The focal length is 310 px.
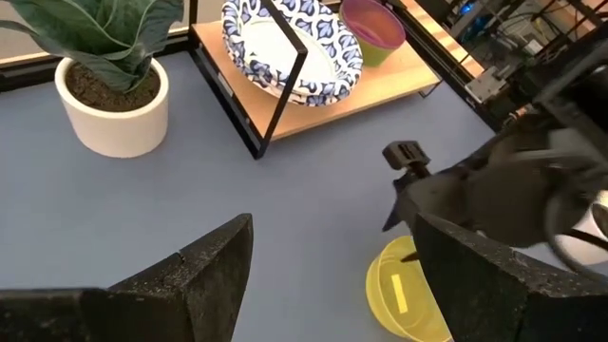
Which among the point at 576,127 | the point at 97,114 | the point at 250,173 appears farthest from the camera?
the point at 250,173

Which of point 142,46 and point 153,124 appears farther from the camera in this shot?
point 153,124

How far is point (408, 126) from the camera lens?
1.842ft

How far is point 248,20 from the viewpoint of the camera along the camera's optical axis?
39.7cm

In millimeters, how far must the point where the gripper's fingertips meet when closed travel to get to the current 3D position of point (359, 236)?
313

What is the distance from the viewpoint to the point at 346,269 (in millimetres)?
380

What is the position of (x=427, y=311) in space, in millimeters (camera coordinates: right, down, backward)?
(143, 162, -362)

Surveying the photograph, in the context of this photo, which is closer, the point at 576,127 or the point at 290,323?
the point at 576,127

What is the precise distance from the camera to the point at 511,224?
0.215 metres

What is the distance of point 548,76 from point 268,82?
52.6 cm

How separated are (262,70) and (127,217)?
0.210 metres

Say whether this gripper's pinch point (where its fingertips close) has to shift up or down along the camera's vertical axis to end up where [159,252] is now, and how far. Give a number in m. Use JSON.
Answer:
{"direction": "down", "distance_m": 0.060}

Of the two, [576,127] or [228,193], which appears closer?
[576,127]

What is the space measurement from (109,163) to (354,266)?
1.009 ft

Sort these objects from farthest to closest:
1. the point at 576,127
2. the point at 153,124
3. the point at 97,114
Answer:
the point at 153,124 > the point at 97,114 > the point at 576,127

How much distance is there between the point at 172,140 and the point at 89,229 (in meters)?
0.131

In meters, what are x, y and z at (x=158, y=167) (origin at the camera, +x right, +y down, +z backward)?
(-0.170, -0.007, -0.350)

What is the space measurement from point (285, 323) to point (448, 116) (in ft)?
1.703

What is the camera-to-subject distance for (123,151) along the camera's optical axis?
331 mm

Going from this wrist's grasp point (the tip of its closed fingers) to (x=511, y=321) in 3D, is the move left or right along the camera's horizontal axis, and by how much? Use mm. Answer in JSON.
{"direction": "right", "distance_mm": 32}

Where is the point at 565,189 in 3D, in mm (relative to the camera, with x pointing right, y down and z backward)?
(165, 10, -194)

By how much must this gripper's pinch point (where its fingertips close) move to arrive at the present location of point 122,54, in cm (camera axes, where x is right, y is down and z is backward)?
(-13.9, -10.3, -10.4)

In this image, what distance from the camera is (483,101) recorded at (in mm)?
663

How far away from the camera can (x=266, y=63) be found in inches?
13.29

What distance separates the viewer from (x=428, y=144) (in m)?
0.557

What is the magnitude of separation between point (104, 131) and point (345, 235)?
11.63 inches

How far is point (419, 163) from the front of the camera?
341 mm
